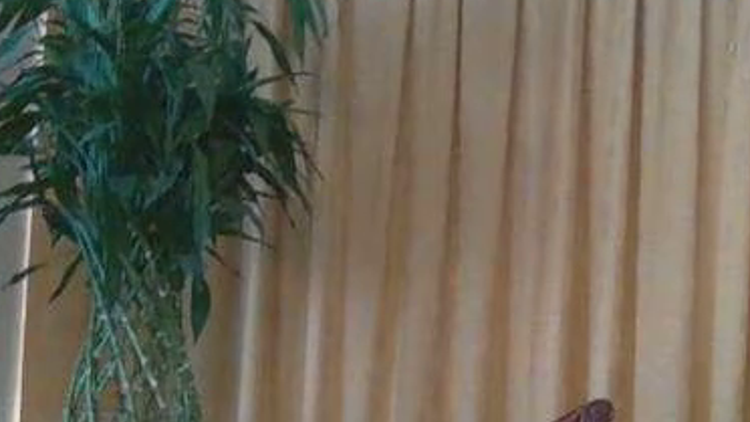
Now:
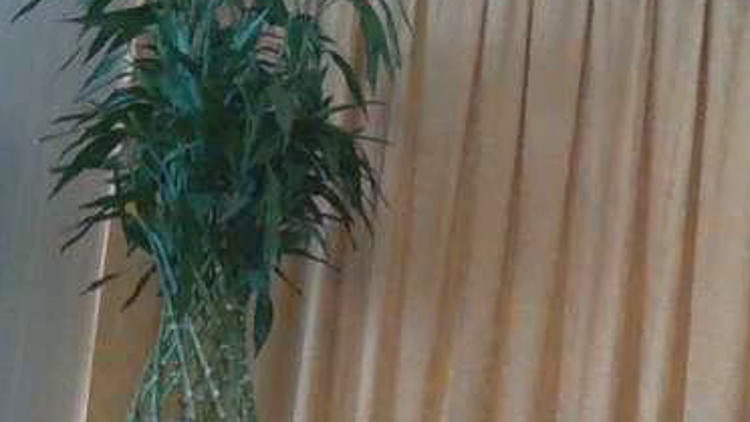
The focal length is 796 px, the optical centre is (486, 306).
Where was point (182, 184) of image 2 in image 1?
[103, 167]
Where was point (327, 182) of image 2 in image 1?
[258, 158]
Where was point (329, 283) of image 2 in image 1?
[267, 263]
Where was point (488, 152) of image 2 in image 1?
[425, 120]
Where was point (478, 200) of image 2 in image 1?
[418, 170]
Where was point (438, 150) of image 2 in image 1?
[373, 120]
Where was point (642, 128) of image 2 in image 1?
[580, 89]
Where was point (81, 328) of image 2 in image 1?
[9, 322]
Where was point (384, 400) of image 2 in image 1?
[332, 379]
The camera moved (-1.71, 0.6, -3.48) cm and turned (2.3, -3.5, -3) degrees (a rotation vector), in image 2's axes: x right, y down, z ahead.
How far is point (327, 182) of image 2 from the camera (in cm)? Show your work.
In image 1: (258, 158)
Lens distortion: small
With the camera's turn undone = (258, 158) rotated by (-2.3, 3.5, 3) degrees = (318, 183)
Disparity in x = 318 − 327 = -9 px, too small to triangulate
Depth by eye ≈ 203.1 cm
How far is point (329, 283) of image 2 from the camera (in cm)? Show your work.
In image 1: (267, 263)
Lens distortion: small
With the camera's turn undone = (267, 263) rotated by (-2.3, 3.5, 3) degrees = (320, 285)
Disparity in x = 320 − 329 = -9 px, too small to triangulate
Depth by eye ≈ 246.4 cm
